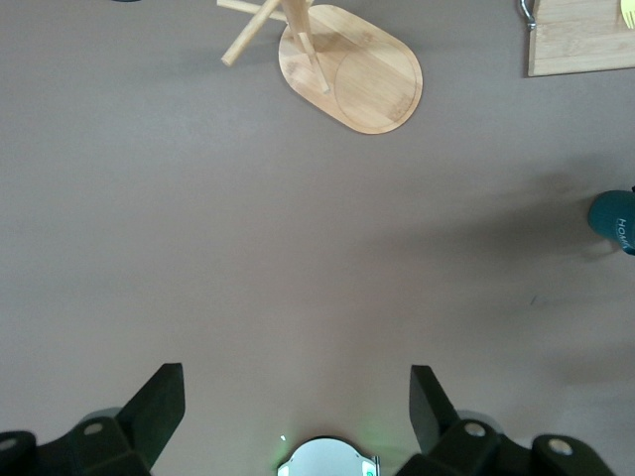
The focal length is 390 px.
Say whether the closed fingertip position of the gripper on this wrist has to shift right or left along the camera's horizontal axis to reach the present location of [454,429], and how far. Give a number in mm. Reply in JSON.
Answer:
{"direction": "right", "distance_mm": 48}

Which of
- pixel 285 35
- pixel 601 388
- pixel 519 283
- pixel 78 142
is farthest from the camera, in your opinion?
pixel 601 388

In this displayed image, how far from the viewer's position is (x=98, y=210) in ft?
2.035

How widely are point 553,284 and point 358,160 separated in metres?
0.391

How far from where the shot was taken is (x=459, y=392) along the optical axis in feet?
2.296

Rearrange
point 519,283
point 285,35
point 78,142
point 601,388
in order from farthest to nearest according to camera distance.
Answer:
1. point 601,388
2. point 519,283
3. point 78,142
4. point 285,35

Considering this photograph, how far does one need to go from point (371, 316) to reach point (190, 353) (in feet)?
1.081

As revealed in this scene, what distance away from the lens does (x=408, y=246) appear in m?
0.630

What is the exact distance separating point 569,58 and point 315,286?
1.656 ft

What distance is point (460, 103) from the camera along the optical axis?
573 millimetres

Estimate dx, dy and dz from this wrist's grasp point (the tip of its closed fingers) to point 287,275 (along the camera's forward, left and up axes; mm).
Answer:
(481, 46, 7)

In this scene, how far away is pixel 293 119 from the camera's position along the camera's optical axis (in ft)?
1.910

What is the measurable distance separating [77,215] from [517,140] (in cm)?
70.8

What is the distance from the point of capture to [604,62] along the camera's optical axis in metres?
0.542

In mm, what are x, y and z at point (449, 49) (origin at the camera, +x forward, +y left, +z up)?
(554, -188, 281)

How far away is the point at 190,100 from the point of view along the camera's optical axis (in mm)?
577

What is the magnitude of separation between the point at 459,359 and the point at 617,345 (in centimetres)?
27.7

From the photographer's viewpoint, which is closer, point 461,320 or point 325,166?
point 325,166

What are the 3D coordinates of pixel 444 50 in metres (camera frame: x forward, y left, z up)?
(0.554, -0.180, 0.279)

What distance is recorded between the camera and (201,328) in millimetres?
673

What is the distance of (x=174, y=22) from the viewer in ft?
1.806

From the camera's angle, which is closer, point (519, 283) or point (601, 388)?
point (519, 283)

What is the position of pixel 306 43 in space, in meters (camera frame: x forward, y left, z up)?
(0.437, 0.017, 0.228)

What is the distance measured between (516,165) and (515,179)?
2.3cm

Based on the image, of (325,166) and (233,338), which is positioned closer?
(325,166)

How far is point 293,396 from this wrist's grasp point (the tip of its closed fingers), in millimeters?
586

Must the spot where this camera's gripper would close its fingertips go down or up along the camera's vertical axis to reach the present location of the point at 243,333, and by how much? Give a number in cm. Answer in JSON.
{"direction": "down", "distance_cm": 9.8}
